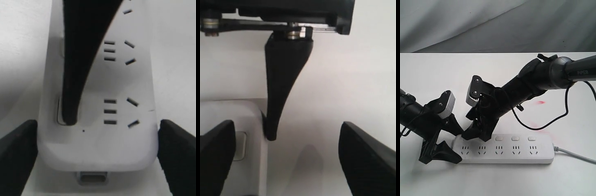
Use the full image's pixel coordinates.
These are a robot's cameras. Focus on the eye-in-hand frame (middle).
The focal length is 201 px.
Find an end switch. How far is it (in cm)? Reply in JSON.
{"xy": [241, 146], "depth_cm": 12.8}
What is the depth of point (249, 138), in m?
0.131
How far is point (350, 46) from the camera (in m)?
0.186
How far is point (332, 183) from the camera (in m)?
0.140
